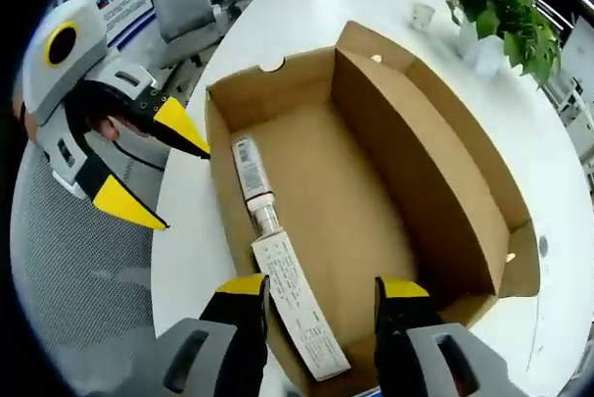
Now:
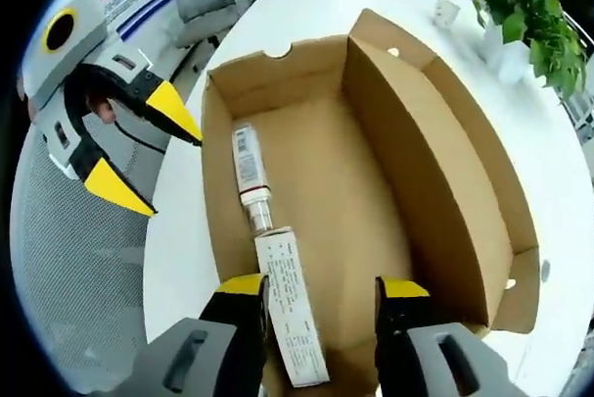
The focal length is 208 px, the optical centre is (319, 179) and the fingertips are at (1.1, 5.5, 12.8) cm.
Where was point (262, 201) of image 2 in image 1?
[268, 206]
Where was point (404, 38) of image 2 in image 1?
[386, 45]
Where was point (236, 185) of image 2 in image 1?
[242, 193]
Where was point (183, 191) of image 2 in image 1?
[187, 204]
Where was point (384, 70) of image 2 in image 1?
[371, 76]
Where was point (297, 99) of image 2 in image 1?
[291, 109]
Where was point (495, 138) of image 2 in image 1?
[480, 129]
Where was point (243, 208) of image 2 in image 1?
[250, 214]
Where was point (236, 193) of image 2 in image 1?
[242, 201]
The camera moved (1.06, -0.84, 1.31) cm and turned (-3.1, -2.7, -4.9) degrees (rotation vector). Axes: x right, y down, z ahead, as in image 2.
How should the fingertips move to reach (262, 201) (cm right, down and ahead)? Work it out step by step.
Match in image 1: (268, 206)
Lens distortion: small
With the camera's turn undone = (268, 206) rotated by (3.1, 2.7, 4.9) degrees = (277, 190)
Shift in x = 277 − 262 = 15 px
Pixels from centre = 277 − 319 = -42 px
Depth = (focal length × move right − pixels from centre × move ahead) / shift = (208 × 1.06 − (-42) × 1.31) / 15 = (220.48 − (-55.02)) / 15 = 275.5 / 15 = 18.4 cm
Right of the camera = (x − centre x) × depth / focal length = (262 − 319) × 18.4 / 208 = -5.0 cm
Down from the camera = (y − centre y) × depth / focal length = (201 − 179) × 18.4 / 208 = 1.9 cm
Offset = (right, down, depth) − fingertips = (-5.0, 1.9, 18.4) − (1.1, 5.5, 12.8) = (-6.1, -3.6, 5.6) cm
Between the fingers? no
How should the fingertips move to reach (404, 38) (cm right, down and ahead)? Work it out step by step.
Match in image 1: (386, 45)
Lens distortion: too large to triangulate
Depth ≈ 20.0 cm
Right of the camera ≈ 10.7 cm
Down from the camera ≈ -17.7 cm
Offset = (right, down, depth) − fingertips = (10.7, -17.7, 20.0) − (1.1, 5.5, 12.8) = (9.6, -23.2, 7.2) cm
Between the fingers? no
